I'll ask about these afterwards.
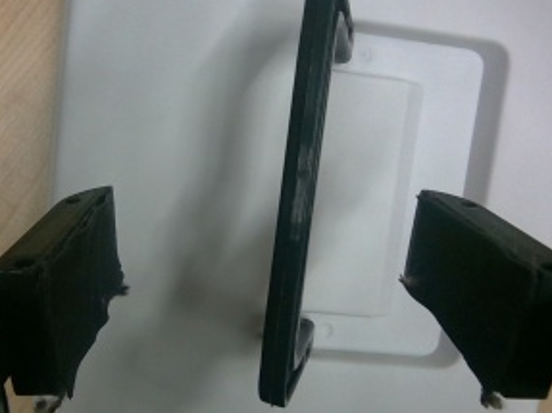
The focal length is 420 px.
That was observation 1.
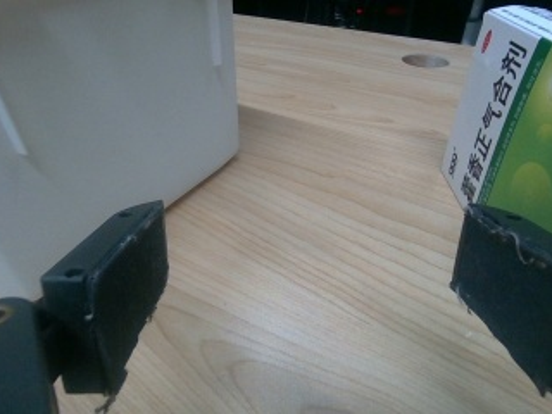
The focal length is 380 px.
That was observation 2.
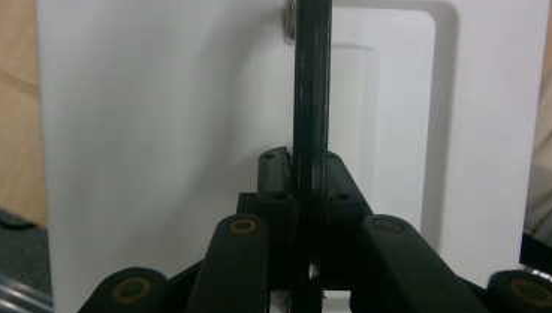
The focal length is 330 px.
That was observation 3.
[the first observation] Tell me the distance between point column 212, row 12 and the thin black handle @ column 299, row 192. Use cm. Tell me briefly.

Straight line: 8.5 centimeters.

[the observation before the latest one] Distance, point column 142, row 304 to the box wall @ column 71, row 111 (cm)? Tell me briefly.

It comes to 9.0 centimeters.

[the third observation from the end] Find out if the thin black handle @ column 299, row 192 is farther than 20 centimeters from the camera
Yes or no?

no

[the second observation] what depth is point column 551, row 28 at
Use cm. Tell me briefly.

Looks like 14.6 centimeters.

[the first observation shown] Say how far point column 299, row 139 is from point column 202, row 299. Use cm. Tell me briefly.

Straight line: 8.2 centimeters.

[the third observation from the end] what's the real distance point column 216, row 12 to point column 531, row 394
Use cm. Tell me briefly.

Close to 13.7 centimeters.

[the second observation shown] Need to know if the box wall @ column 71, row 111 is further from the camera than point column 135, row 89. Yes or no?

no

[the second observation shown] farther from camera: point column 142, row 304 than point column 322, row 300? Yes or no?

no

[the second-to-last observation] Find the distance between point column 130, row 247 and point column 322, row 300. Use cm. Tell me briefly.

~10.1 centimeters

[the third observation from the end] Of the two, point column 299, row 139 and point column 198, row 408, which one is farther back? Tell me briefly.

The more distant is point column 198, row 408.

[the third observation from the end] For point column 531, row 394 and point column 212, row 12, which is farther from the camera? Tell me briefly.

My answer is point column 212, row 12.

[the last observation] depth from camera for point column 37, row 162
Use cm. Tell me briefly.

Close to 20.8 centimeters.

